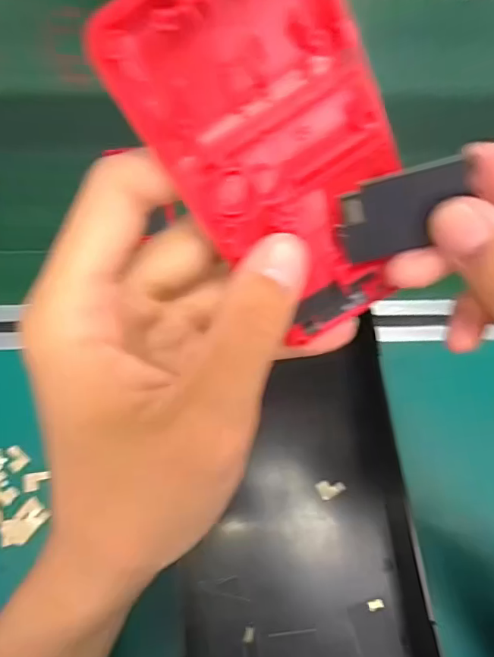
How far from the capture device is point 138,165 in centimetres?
14.8

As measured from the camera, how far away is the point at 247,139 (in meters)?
0.143

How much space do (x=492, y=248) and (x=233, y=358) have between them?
0.083m

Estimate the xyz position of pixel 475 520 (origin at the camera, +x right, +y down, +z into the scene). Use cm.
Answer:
(17.5, 14.8, 37.7)

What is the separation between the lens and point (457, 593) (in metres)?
0.376

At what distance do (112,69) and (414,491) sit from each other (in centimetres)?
37.9

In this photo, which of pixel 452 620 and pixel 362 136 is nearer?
pixel 362 136

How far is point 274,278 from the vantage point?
15.3cm

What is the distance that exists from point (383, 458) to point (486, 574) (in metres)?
0.117

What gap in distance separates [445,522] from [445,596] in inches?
2.19

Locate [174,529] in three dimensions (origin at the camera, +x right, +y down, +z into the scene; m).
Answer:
(-0.022, 0.060, 0.149)

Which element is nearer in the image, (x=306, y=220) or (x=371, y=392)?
(x=306, y=220)

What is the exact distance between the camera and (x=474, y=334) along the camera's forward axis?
0.167 meters

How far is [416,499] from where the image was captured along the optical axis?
401mm

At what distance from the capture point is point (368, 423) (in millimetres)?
384

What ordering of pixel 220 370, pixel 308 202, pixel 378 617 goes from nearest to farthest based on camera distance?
pixel 220 370 → pixel 308 202 → pixel 378 617

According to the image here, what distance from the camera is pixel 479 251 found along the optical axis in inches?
5.88

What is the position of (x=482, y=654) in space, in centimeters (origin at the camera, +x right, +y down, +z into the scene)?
(17.3, 23.9, 35.7)

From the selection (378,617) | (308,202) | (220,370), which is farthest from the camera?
(378,617)

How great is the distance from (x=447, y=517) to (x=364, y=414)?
0.106m

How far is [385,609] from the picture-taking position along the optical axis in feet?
1.147

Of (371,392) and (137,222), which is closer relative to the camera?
(137,222)

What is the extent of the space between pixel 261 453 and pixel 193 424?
43.7 cm
